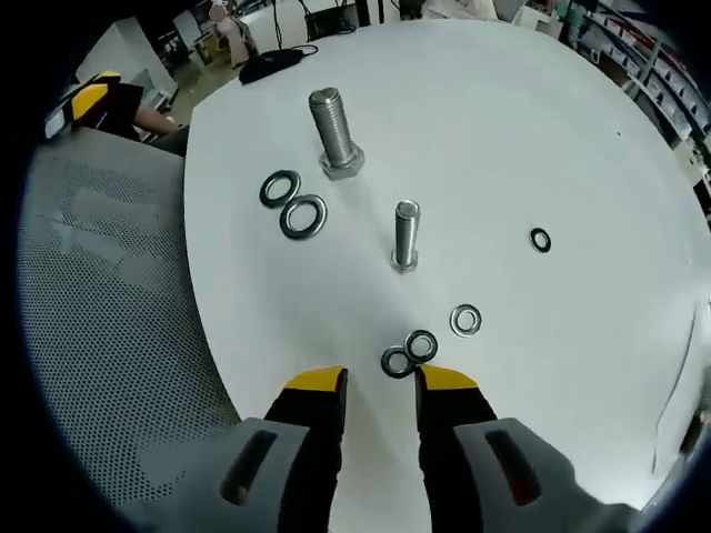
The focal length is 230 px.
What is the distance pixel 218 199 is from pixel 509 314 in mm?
253

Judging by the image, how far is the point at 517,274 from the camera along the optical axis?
5.27 inches

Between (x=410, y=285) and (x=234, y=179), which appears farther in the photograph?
(x=234, y=179)

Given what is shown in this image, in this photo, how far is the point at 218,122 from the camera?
22.9cm

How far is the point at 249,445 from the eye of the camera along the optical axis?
0.152 feet

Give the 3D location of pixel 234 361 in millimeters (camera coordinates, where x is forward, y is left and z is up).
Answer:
(134, 96, -67)

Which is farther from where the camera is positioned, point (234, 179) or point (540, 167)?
point (234, 179)

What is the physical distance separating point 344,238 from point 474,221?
8.9cm

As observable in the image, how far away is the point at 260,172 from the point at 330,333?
0.152 metres

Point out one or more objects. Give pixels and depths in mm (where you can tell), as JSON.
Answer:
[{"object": "white table", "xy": [533, 133], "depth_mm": 170}, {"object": "dark ring", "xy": [540, 240]}, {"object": "grey mesh chair", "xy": [100, 278]}]

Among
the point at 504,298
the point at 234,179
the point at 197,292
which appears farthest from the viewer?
the point at 234,179

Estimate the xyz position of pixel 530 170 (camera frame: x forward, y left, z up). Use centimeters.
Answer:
(15.7, -13.6, 8.2)

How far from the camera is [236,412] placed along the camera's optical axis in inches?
5.15

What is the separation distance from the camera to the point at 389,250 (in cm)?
14.7

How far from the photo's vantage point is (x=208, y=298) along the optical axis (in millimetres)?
150

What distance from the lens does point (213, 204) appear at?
0.178 metres

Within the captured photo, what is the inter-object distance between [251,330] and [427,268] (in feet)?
0.402

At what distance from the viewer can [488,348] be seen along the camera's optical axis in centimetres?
12.3
